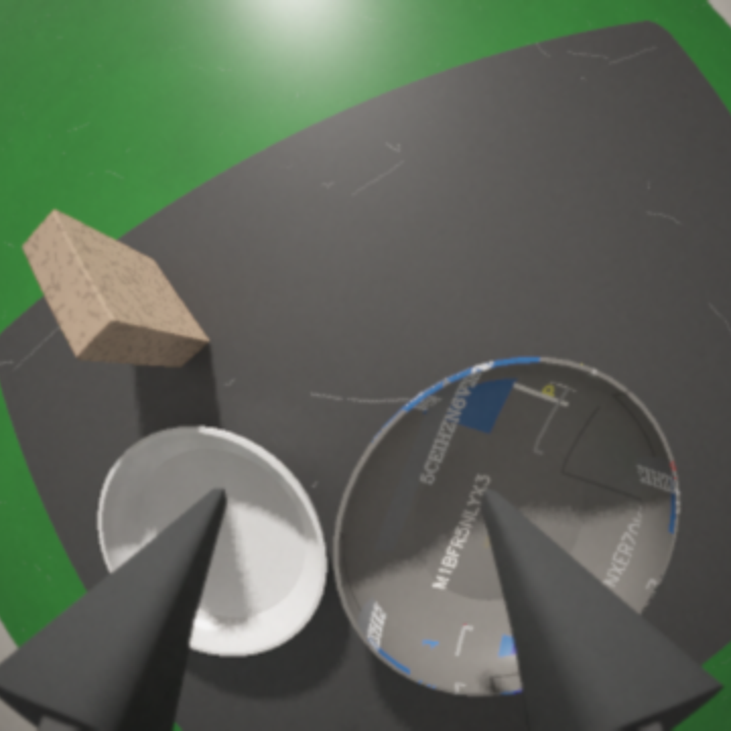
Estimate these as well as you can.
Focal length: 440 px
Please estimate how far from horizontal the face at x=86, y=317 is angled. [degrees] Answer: 0 degrees.
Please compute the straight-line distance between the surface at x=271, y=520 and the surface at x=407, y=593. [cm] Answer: 6 centimetres.
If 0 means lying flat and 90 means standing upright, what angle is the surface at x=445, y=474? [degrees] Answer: 2 degrees.
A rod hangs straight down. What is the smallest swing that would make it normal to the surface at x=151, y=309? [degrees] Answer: 90 degrees.
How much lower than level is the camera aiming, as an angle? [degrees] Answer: 87 degrees.
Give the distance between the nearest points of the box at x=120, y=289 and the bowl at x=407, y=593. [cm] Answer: 8 centimetres.
